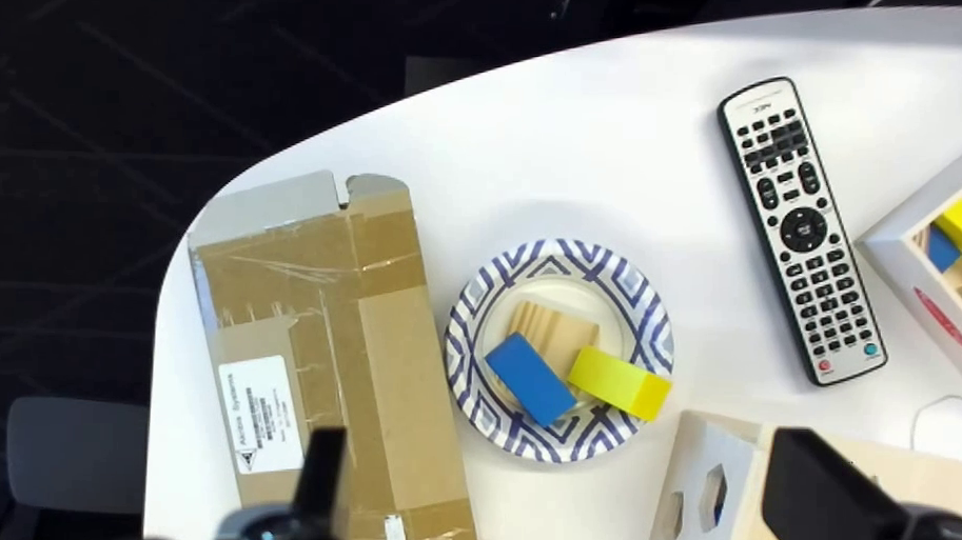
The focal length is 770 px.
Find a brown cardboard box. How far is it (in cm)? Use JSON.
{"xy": [307, 262], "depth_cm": 50.0}
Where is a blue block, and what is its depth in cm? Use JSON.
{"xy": [546, 399], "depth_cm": 52.2}
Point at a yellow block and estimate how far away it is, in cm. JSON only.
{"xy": [626, 385], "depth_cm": 49.6}
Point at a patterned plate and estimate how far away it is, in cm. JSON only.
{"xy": [560, 273], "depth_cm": 53.6}
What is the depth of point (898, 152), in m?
0.521
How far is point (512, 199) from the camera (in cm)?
54.8
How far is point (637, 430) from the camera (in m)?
0.522
